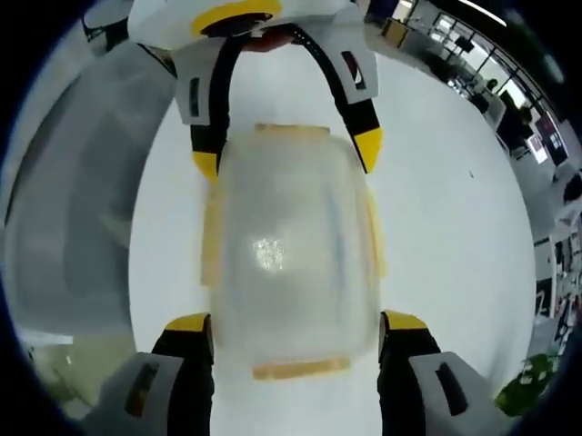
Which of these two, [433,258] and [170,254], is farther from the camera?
[433,258]

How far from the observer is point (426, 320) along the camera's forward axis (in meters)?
0.18

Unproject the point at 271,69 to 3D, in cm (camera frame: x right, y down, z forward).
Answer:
(-4.3, -29.9, 28.4)

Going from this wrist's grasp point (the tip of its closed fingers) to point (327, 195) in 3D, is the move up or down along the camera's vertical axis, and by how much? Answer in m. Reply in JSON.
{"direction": "up", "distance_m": 0.081}

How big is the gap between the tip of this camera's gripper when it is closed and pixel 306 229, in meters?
0.06

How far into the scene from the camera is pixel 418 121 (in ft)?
0.96

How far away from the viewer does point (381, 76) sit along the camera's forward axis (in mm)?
338

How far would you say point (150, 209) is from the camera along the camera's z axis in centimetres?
18.0

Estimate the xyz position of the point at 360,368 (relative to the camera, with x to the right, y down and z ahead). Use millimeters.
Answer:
(73, 158, 155)

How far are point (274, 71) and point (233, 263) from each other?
0.35 m

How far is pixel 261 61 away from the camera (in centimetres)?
29.4

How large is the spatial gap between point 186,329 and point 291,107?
0.945 ft

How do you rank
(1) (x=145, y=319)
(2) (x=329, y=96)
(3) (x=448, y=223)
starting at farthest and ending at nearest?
(2) (x=329, y=96)
(3) (x=448, y=223)
(1) (x=145, y=319)

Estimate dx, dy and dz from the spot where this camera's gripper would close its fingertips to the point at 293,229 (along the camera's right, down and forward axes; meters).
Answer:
(-0.012, -0.050, 0.035)

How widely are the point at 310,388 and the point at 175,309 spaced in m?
0.16

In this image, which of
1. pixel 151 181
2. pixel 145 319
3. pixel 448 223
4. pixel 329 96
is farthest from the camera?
pixel 329 96

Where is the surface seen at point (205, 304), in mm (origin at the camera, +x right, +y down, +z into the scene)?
(-86, 79, 160)

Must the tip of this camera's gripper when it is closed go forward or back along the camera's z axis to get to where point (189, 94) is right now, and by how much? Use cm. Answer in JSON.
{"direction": "back", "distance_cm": 3.4}

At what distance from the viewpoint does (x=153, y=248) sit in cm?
16.8

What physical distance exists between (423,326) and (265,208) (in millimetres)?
146

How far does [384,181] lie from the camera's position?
0.23 metres

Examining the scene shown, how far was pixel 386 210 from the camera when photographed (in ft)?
0.70

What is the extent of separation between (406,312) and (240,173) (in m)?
0.24

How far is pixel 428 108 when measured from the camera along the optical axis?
328 mm

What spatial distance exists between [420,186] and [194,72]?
297 mm

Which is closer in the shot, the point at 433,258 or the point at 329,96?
the point at 433,258

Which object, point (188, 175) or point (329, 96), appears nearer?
point (188, 175)
